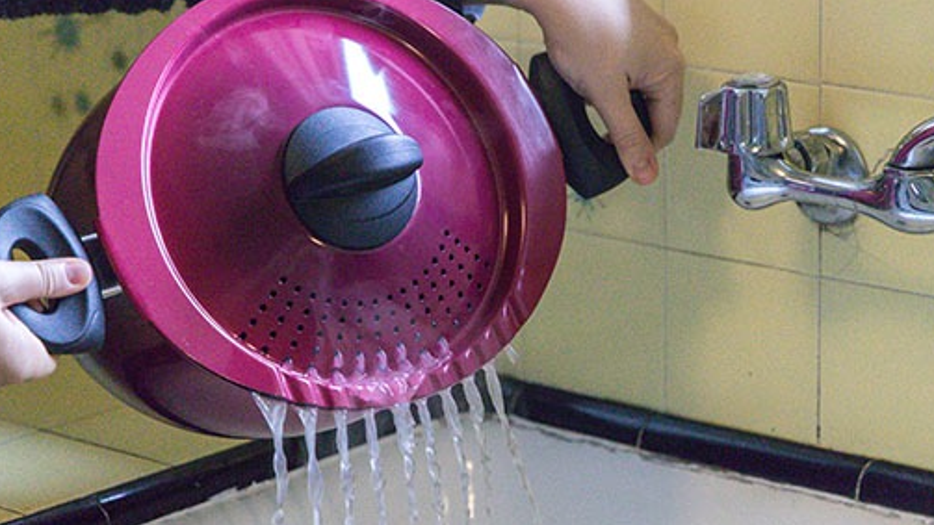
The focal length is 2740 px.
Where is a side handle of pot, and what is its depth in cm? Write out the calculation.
Location: (39, 243)
Edges: (13, 201), (86, 351)
Size in pixels = sqrt((86 - 13)^2 + (351 - 201)^2) = 167 px
Real size ≈ 8.1 cm
Distance from the camera = focal length * real size / size in pixels = 2740 * 8.1 / 167 = 132.9 cm
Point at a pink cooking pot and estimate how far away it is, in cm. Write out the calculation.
Location: (309, 206)
Edges: (19, 307), (637, 106)
Size in pixels = sqrt((637 - 19)^2 + (307 - 106)^2) = 650 px
Real size ≈ 33.1 cm
Distance from the camera = focal length * real size / size in pixels = 2740 * 33.1 / 650 = 139.5 cm
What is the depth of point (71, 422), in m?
1.610
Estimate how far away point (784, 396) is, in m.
1.649
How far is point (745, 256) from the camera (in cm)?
163.5
